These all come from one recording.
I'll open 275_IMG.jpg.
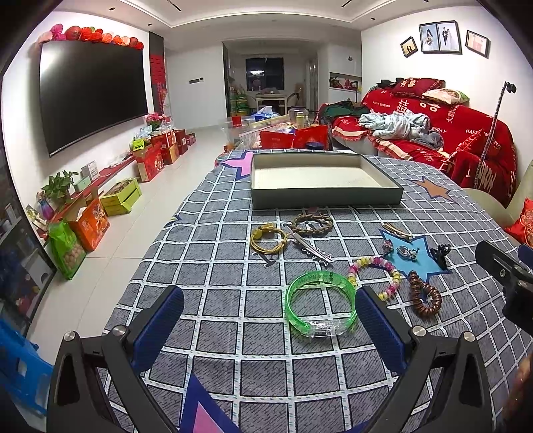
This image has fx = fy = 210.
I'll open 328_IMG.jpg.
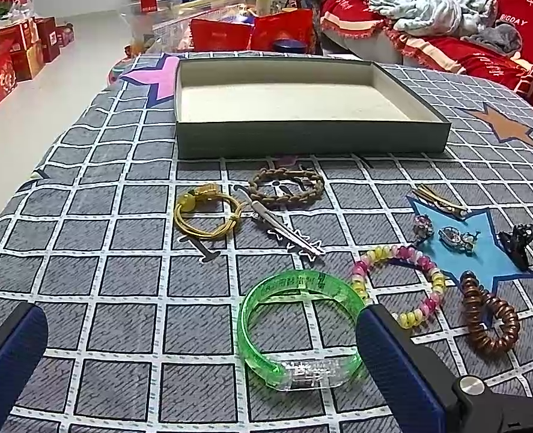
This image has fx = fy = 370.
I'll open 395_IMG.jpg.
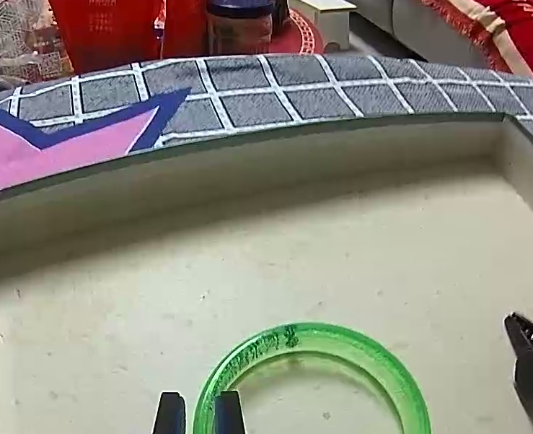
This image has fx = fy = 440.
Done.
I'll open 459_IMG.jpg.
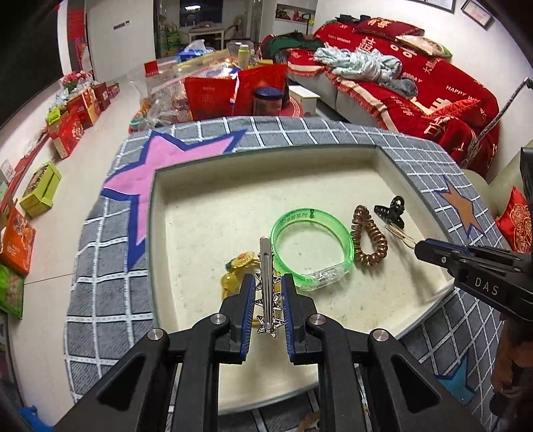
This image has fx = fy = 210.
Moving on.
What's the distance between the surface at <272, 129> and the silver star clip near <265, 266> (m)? 0.25
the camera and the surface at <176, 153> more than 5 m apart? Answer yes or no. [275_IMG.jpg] no
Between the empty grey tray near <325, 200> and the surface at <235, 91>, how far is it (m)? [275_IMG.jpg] 5.95
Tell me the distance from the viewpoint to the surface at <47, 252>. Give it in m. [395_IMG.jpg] 0.17
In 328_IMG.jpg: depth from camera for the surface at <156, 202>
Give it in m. 0.28
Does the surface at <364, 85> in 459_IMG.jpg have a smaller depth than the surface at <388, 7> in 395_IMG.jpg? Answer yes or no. yes
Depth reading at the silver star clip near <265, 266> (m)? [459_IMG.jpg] 0.14
